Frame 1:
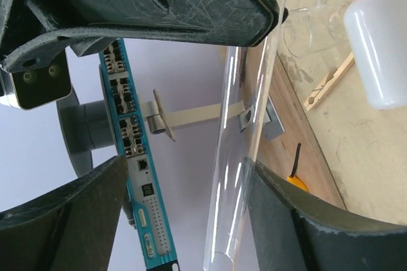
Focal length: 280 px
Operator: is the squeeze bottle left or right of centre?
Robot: Right.
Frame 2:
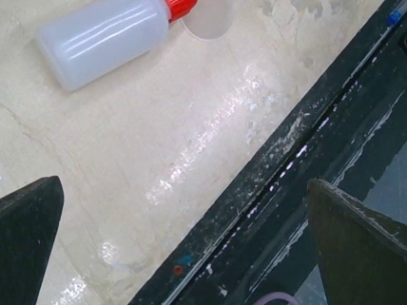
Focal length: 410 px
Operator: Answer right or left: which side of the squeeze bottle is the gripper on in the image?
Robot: Right.
